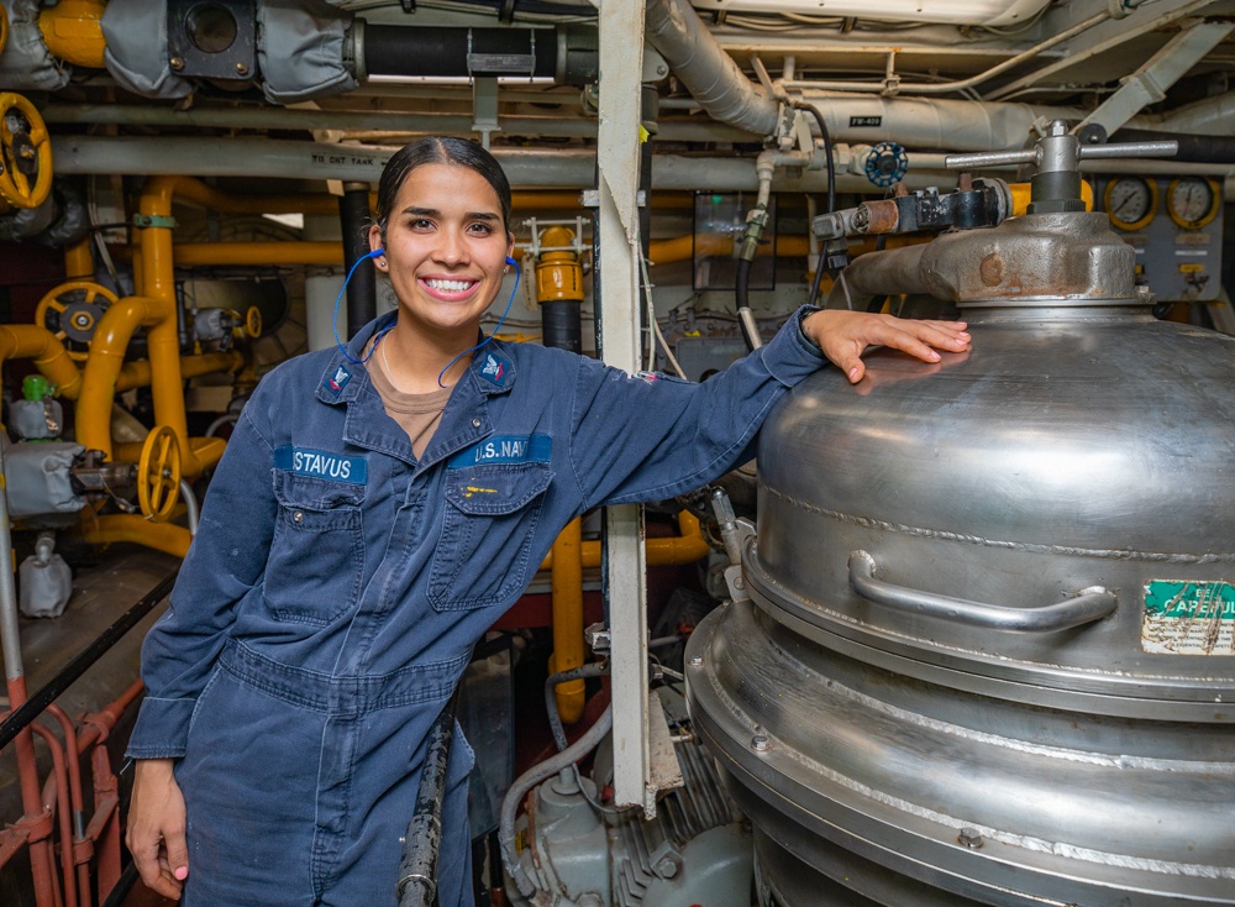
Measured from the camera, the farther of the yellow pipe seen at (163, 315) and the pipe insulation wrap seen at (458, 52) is the yellow pipe.
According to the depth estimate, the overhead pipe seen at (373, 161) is 1.72 m from the camera.
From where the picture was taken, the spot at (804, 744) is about 0.86 m away.
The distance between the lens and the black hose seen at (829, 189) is 1.46 m.
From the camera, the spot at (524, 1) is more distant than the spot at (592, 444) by 0.31 m.
